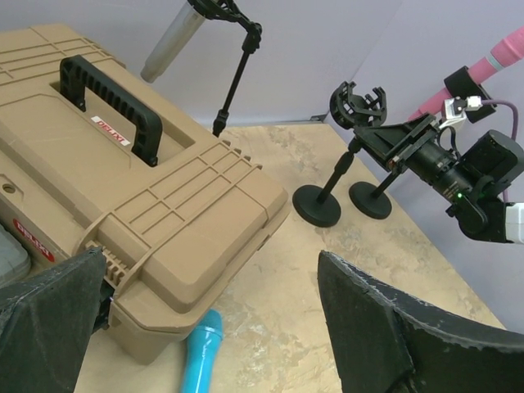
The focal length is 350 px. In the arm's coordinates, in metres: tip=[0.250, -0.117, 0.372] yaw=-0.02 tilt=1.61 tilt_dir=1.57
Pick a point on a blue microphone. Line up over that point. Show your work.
Blue microphone: at (204, 339)
Spot straight below the gripper: (154, 370)
Offset right in the picture ≈ 0.078 m
Offset up in the picture ≈ 0.102 m
Picture right, in the arm's axes = (cos(yaw), sin(yaw)) = (cos(-0.02), sin(-0.02)) = (1.000, -0.020)
Picture up, in the arm's axes = (-sin(yaw), cos(yaw)) = (0.020, 1.000)
Move = offset right × picture right + offset up × picture up = 0.078 × (1.000, -0.020) + 0.102 × (0.020, 1.000) = (0.080, 0.100) m
Target = tip + move = (0.250, -0.117) + (0.080, 0.100) = (0.330, -0.017) m
Length of the move = √(0.080² + 0.100²) = 0.128 m
Lined up before moving (within 0.02 m)? 0.128 ≥ 0.02, so no
